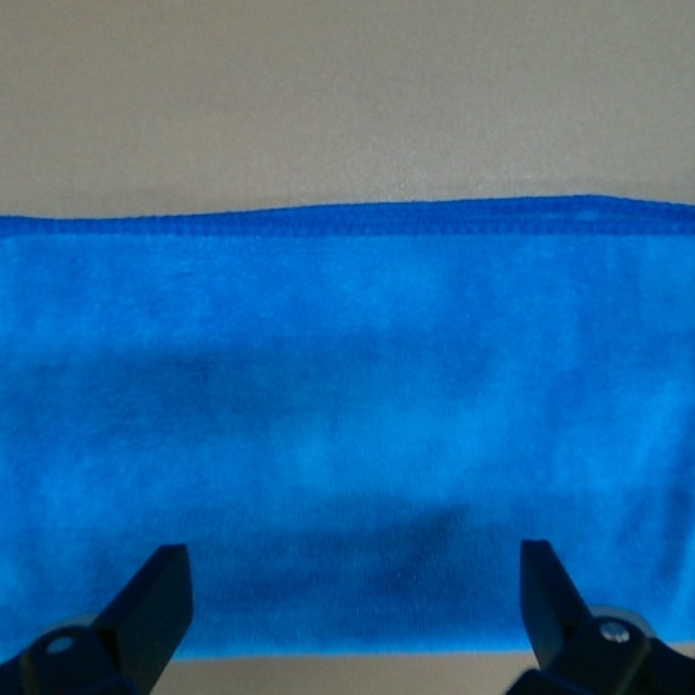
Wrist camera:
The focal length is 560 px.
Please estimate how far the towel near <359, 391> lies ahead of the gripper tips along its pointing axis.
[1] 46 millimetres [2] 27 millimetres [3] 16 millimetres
2
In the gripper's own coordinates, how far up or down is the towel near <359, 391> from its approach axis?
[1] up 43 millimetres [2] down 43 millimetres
1
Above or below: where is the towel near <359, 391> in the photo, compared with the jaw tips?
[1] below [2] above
2
